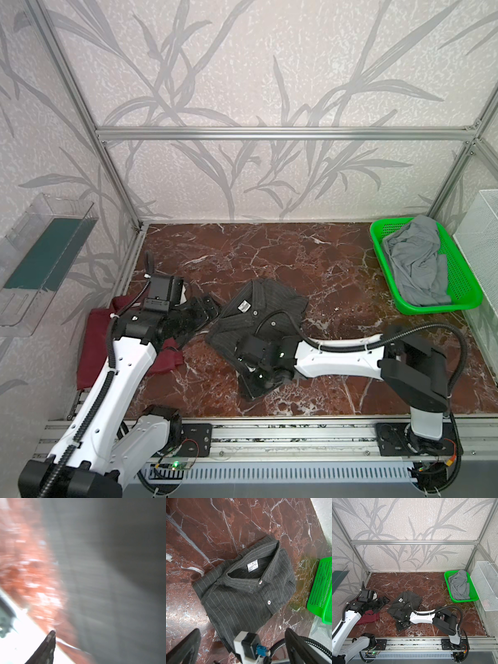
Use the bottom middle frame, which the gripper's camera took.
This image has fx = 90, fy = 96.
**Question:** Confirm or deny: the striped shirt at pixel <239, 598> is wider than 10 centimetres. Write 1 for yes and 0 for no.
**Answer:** 1

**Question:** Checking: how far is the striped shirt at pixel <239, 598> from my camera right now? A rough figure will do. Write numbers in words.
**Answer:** twenty-four centimetres

